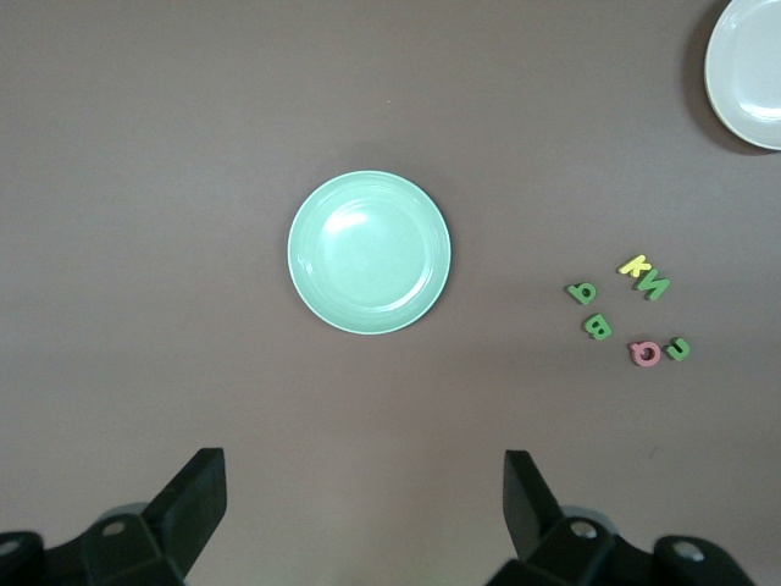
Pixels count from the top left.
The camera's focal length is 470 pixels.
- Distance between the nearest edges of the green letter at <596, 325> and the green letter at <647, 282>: 5 cm
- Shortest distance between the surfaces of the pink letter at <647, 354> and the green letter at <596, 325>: 3 cm
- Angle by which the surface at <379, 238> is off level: 1°
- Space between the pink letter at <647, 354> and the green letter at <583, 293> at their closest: 8 cm
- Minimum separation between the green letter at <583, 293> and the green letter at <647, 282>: 5 cm
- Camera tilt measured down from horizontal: 82°
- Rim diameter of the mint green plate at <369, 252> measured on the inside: 19 cm
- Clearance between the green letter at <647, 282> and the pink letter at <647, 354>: 6 cm
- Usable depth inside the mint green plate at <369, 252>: 2 cm
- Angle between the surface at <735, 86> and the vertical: 79°
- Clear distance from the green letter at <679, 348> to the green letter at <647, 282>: 6 cm
